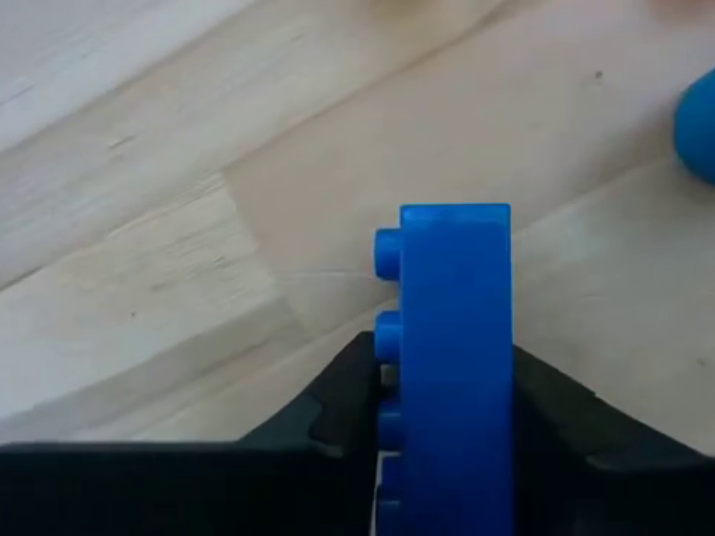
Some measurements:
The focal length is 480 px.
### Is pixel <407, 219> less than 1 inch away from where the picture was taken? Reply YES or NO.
NO

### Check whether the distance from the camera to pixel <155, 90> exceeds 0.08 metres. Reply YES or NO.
YES

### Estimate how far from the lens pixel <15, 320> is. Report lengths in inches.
about 4.8 inches

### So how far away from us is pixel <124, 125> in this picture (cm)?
about 12.2 centimetres

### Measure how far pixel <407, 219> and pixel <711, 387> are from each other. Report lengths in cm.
about 8.6 centimetres

